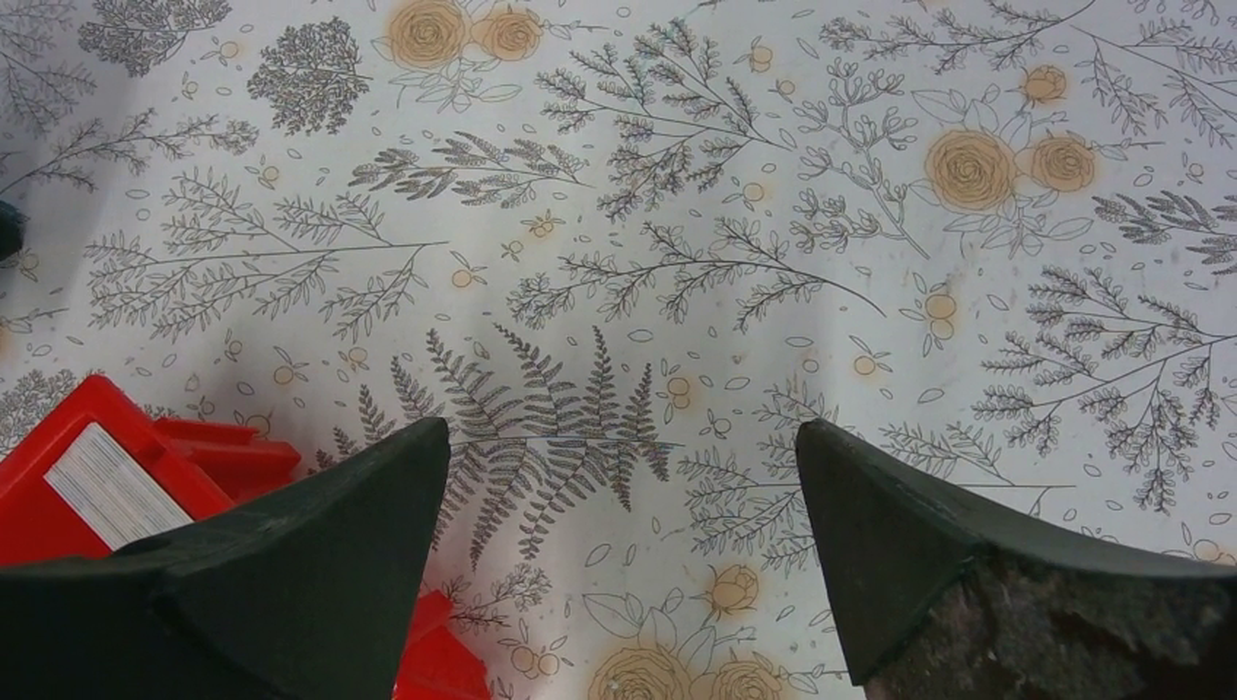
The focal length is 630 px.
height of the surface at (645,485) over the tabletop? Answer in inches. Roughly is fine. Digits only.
0

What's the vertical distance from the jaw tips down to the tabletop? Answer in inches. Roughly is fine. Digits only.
4

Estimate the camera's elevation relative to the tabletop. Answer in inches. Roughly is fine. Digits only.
10

